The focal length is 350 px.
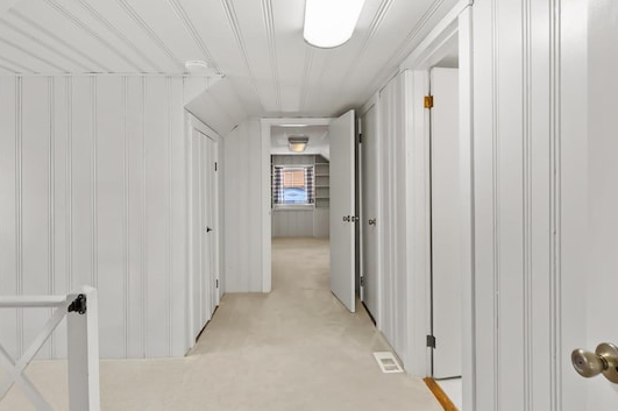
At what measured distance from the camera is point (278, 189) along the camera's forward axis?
32.1 feet

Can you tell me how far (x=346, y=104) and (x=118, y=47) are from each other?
2417 millimetres

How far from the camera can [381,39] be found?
2091mm

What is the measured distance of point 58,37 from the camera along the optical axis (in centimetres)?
187

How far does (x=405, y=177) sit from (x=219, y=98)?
174 centimetres

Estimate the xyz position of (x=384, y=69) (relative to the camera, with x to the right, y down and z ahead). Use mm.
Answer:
(564, -1033, 2669)

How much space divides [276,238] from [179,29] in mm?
7931

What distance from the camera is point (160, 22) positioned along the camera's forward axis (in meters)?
1.75

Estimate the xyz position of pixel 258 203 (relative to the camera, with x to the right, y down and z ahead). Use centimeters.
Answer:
(-66, -4, 450)

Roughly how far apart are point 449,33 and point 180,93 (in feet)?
6.18

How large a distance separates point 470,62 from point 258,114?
3.07 meters

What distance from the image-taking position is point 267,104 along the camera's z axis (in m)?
3.71

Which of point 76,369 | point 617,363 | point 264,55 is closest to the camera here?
point 617,363

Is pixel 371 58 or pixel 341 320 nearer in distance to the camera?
pixel 371 58

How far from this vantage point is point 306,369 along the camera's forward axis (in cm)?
257

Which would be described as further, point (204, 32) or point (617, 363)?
point (204, 32)

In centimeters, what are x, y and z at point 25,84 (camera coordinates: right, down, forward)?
(-213, -91, 246)

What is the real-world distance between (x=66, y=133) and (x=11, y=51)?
65 centimetres

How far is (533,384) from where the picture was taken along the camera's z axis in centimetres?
123

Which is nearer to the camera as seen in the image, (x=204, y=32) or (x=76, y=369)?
(x=76, y=369)

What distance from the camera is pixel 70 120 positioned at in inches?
99.2

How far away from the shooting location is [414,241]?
2461 mm

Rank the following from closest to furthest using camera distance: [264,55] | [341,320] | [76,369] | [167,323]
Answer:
[76,369], [264,55], [167,323], [341,320]
